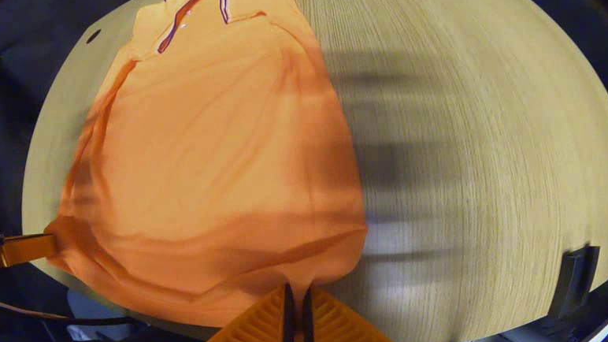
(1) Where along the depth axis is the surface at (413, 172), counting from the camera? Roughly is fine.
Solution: 0.17 m.
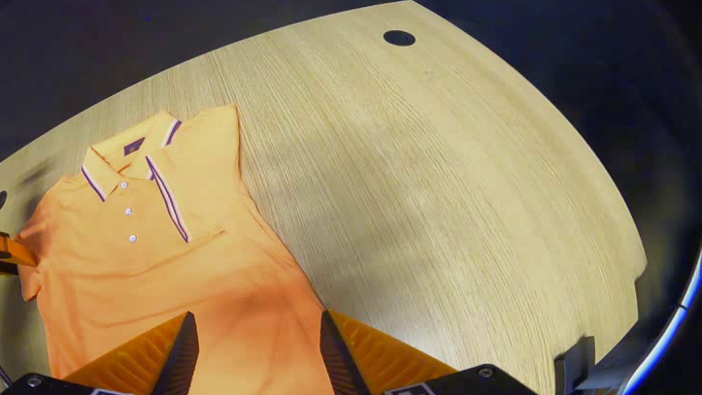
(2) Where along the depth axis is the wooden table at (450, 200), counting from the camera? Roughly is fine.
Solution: 0.32 m.
